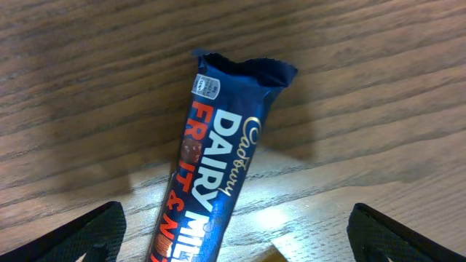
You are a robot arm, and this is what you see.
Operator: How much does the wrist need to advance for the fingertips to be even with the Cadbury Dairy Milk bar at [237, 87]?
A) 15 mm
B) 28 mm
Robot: A
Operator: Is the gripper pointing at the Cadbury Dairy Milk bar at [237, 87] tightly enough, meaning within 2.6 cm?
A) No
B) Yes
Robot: A
